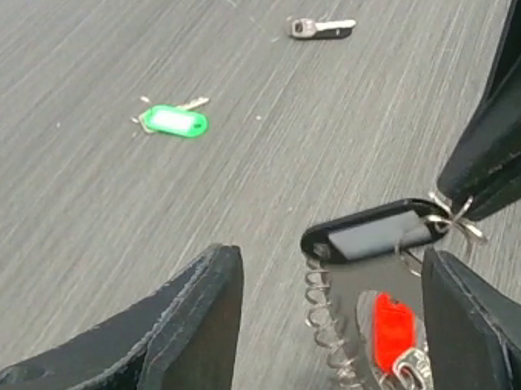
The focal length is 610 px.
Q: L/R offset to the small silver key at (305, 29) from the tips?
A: 2.7 centimeters left
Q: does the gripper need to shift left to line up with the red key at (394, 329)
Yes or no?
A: No
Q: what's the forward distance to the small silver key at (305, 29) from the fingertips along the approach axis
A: 33.5 centimeters
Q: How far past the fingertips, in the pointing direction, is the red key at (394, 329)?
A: 6.3 centimeters
